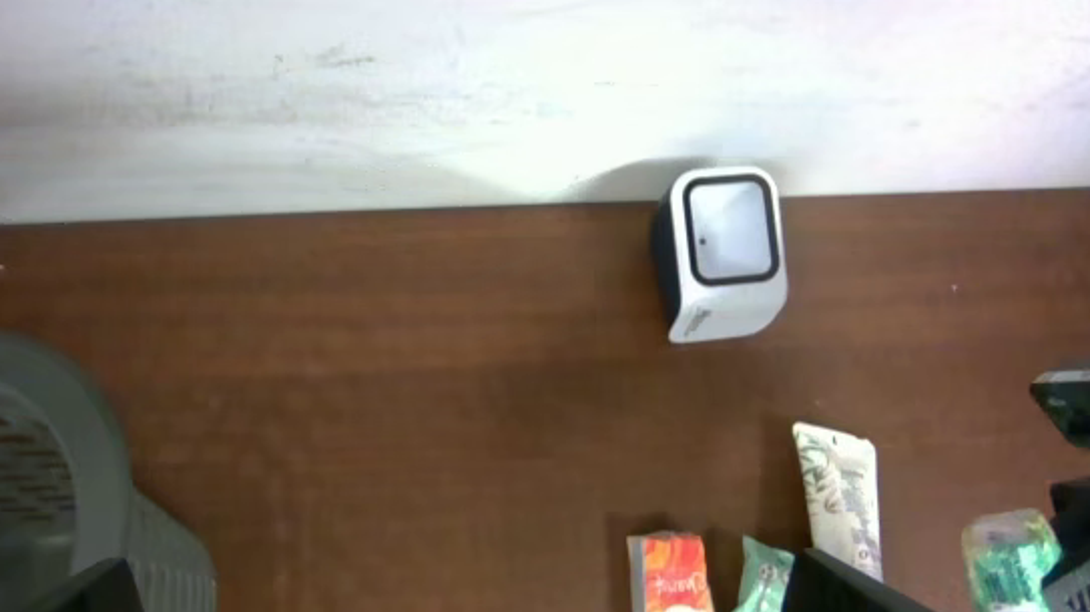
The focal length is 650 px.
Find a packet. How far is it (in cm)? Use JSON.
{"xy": [673, 610], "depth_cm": 45.9}
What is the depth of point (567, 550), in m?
0.50
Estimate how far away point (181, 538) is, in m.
0.41
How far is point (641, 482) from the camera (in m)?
0.52
